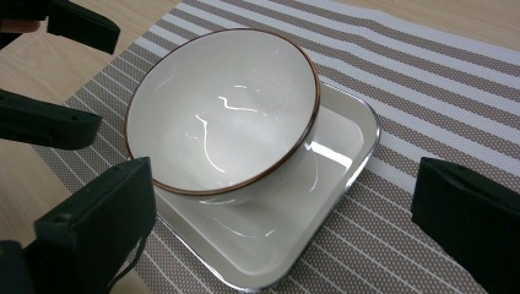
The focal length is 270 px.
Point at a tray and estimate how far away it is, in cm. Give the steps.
Location: (248, 238)
Endpoints: (192, 250), (379, 132)
Apparent size = √((379 - 192)² + (250 - 132)²) = 221 px
Actual size ≈ 15.2 cm
Distance from the camera = focal length · actual size / apparent size = 270 · 15.2 / 221 = 18.6 cm
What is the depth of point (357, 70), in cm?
23.0
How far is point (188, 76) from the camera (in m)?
0.187
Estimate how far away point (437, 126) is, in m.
0.192
